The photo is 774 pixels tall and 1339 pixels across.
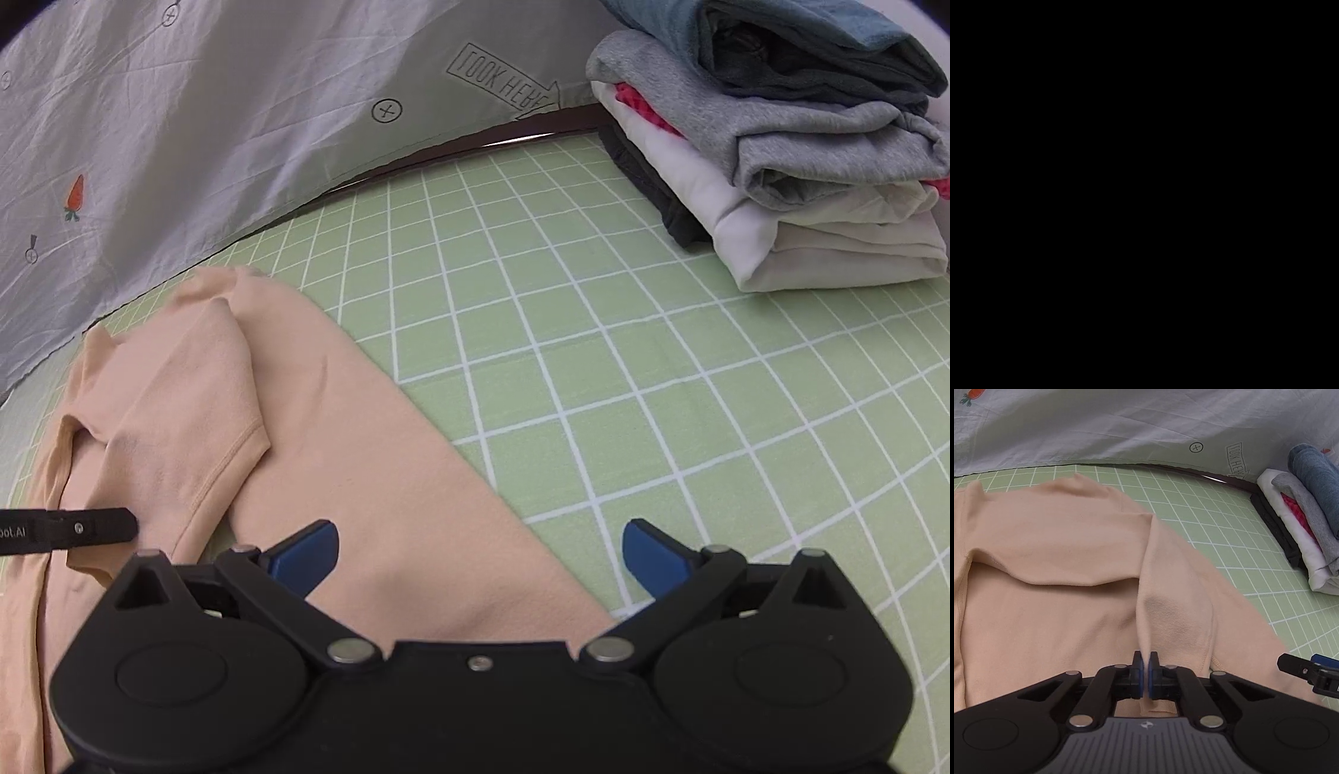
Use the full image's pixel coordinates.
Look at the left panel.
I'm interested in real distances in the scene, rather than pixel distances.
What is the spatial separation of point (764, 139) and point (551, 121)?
0.347 metres

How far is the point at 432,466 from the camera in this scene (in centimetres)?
20.0

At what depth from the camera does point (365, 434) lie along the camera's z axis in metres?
0.219

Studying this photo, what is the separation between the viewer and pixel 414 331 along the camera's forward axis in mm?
263

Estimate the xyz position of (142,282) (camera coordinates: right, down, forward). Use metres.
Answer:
(-0.461, -0.176, 0.442)

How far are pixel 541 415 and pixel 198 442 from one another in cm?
17.7

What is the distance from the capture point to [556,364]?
0.224m

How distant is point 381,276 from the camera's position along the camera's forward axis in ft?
1.013

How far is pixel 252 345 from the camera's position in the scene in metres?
0.279

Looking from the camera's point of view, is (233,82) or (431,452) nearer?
(431,452)

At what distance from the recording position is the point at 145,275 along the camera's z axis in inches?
17.35

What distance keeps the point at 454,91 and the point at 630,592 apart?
1.455 feet

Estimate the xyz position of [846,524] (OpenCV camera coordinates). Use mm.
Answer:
(157, 48, 140)

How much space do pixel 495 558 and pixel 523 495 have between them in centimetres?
3.0

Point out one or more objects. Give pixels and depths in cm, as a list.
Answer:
- mat (426,267): 30.5 cm

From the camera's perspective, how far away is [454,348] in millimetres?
246

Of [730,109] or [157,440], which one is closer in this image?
[730,109]

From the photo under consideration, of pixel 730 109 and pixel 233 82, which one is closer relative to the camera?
pixel 730 109
